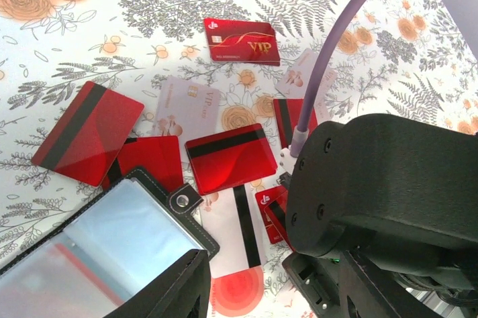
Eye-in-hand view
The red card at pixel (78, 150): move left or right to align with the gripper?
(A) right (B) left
A

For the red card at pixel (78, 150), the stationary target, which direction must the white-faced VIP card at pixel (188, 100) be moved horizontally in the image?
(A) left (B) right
A

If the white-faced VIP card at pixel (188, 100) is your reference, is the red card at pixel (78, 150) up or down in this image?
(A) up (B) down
B

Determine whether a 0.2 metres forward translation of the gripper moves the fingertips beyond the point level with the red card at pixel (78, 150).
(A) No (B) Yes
B

